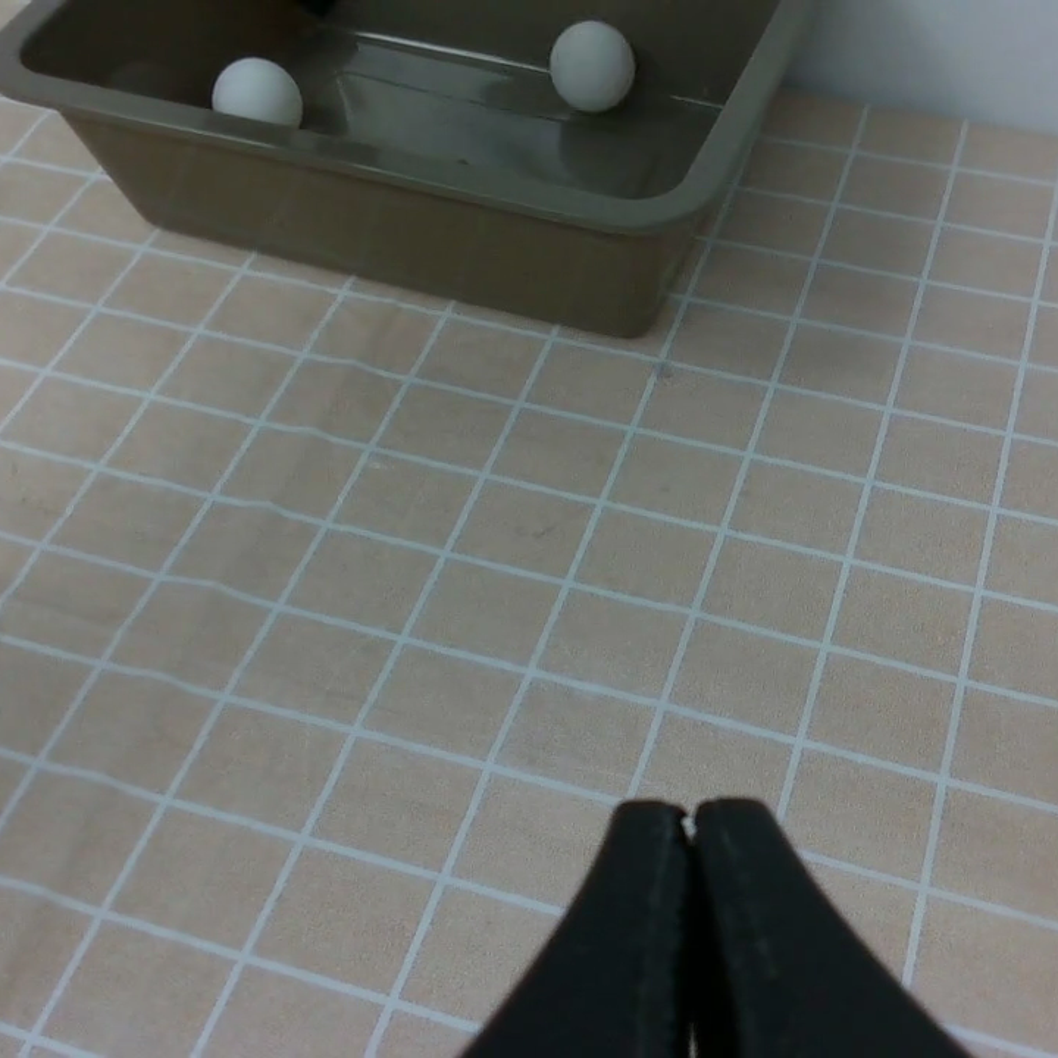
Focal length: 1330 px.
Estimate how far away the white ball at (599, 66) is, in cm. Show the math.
Actual size ≈ 4.0 cm
Opposite edges: (550, 66), (634, 66)
Size in the image = 634 − 550 = 84 px
Depth = focal length × actual size / size in the image = 1330 × 4.0 / 84 = 63.3 cm
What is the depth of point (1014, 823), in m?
0.430
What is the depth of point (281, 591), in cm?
48.7
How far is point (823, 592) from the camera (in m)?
0.485
